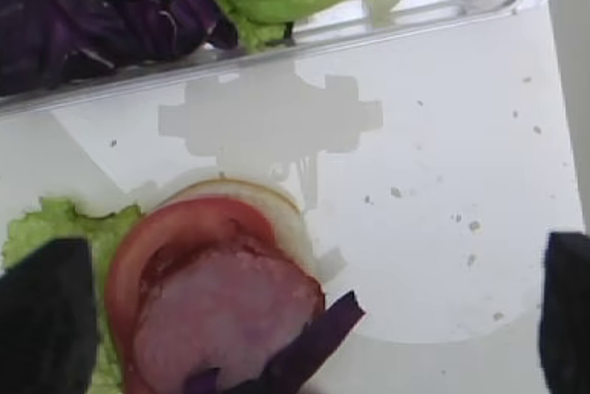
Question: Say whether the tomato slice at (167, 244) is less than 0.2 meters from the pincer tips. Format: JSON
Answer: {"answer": true}

